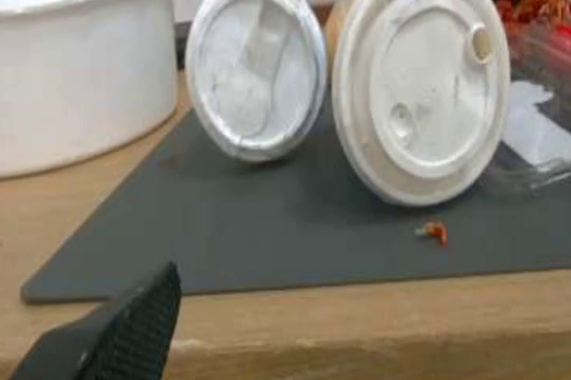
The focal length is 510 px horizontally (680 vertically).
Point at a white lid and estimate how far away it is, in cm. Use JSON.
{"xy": [257, 48], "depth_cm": 30.3}
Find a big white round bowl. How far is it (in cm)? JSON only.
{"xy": [25, 80], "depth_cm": 34.6}
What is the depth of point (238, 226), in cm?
27.1
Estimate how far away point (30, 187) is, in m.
0.363
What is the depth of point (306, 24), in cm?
30.1
